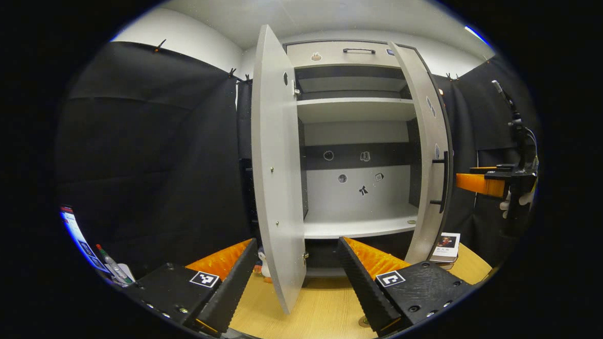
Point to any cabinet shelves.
<354, 110>
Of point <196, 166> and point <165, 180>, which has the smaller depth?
point <165, 180>
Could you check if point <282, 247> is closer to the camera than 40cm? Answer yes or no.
yes
